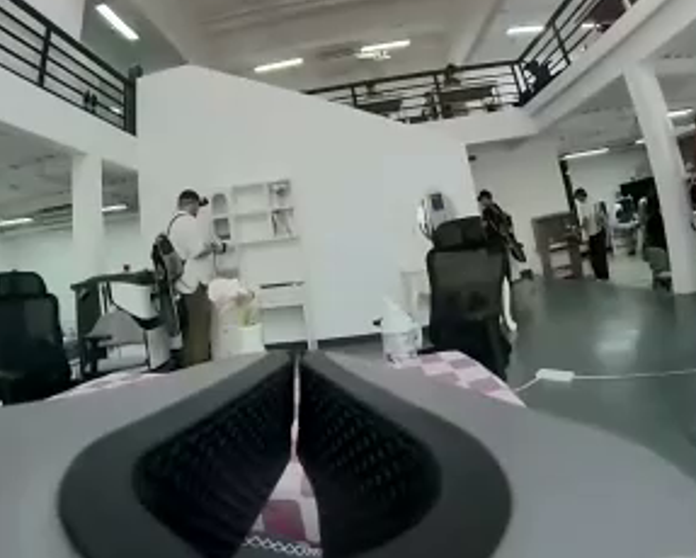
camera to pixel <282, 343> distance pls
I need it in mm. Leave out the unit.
3812

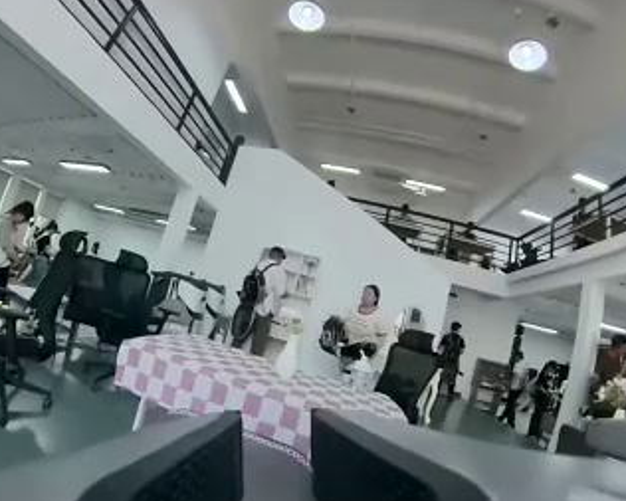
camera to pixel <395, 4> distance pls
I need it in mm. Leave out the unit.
4161

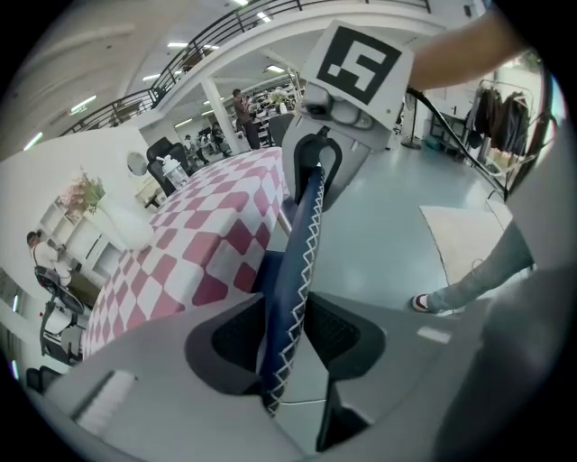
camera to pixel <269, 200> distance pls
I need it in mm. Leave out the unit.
447

